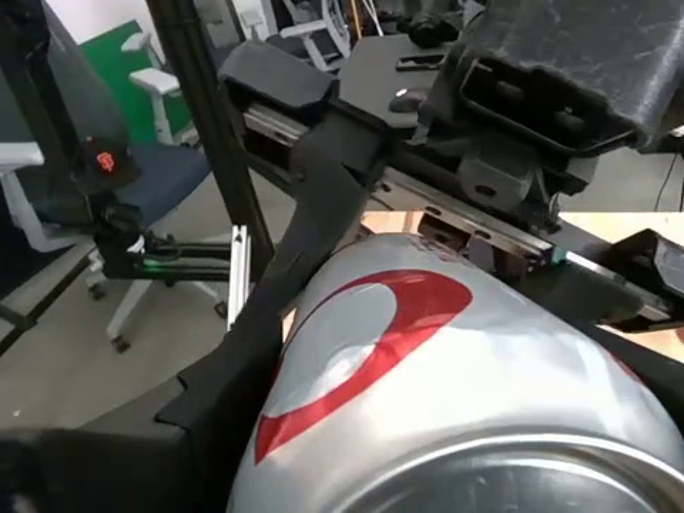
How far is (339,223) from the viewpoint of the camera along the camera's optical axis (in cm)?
14.5

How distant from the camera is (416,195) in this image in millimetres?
167

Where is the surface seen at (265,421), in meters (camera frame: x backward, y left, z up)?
(-0.071, 0.011, -0.025)

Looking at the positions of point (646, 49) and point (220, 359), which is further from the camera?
point (646, 49)

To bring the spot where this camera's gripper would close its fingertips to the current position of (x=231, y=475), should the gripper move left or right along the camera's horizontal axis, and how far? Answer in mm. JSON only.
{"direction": "left", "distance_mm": 40}

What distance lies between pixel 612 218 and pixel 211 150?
60.3 cm

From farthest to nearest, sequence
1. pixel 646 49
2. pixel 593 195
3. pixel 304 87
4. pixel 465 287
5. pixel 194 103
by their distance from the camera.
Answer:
1. pixel 593 195
2. pixel 194 103
3. pixel 304 87
4. pixel 646 49
5. pixel 465 287

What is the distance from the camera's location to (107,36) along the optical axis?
8.466ft

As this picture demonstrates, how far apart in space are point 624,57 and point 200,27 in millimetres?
488

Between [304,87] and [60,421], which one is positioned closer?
[304,87]

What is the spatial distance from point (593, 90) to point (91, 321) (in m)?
2.253

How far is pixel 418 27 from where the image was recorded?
1224mm

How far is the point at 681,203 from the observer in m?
1.930

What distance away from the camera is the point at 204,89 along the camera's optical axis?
1.734ft

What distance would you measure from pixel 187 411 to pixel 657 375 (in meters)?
0.073

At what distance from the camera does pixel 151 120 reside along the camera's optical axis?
2174mm

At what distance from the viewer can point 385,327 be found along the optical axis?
71mm

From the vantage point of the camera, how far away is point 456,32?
3.955ft

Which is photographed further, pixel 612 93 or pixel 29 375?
pixel 29 375

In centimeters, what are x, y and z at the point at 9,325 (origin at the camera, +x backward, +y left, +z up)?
(-211.3, 140.9, -29.5)

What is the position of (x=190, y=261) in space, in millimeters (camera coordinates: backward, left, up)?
(-786, 246, -8)

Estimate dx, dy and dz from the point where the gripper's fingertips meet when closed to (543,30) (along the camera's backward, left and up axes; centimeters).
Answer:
(-0.3, -2.8, 7.5)

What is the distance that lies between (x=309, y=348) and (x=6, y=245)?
8.473 ft

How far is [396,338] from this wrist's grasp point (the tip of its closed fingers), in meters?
0.043

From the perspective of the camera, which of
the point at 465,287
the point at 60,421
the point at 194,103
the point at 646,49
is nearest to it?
the point at 465,287

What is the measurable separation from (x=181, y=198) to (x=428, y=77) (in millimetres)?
1061

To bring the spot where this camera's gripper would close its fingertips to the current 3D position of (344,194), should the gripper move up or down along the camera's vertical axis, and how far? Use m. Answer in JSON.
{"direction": "up", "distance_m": 0.038}
